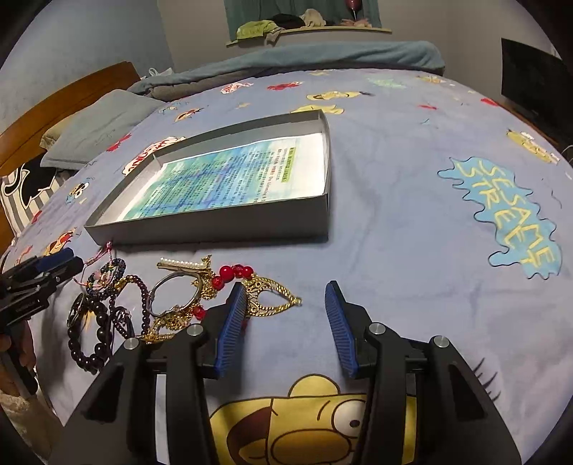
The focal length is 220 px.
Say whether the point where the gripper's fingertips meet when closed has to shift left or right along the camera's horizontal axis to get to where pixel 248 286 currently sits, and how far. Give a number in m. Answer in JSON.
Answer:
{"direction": "left", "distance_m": 0.023}

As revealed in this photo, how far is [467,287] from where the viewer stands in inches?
3.82

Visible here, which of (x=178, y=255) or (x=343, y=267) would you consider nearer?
(x=343, y=267)

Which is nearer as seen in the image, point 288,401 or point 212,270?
point 288,401

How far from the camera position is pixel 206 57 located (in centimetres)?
162.7

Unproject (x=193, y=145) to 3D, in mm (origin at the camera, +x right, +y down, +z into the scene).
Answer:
(-142, -139, 305)

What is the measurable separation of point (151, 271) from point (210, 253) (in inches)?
2.43

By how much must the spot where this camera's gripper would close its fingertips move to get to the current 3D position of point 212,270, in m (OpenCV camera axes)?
(-0.051, -0.011, 0.019)

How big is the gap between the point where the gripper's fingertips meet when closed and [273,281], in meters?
0.01

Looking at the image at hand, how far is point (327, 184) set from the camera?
0.14 metres

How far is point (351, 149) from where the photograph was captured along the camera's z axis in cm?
22.5

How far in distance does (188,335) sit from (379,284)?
10.1cm

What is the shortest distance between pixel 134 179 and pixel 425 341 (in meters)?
0.40

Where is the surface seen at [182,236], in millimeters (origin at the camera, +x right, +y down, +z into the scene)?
(-83, 2, 167)

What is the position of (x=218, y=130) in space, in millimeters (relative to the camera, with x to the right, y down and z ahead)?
(-96, -152, 285)

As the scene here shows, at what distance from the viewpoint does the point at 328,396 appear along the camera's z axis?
82 mm

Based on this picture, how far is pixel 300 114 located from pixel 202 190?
157 millimetres

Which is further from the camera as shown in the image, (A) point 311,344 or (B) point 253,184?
(B) point 253,184

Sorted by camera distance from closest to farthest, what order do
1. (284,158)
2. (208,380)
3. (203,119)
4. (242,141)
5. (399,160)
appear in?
1. (208,380)
2. (399,160)
3. (284,158)
4. (242,141)
5. (203,119)

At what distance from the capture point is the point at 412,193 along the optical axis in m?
0.16

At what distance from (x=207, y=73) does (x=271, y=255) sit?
1.23 metres

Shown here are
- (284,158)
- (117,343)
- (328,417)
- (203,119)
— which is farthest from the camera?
(203,119)

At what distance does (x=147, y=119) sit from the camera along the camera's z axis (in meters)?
0.77

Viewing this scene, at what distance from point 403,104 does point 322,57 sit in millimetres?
757

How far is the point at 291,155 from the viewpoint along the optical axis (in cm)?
24.1

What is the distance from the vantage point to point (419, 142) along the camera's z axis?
21.7cm

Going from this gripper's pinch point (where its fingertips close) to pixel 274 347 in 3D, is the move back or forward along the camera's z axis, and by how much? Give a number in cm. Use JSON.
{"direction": "back", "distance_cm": 2.6}
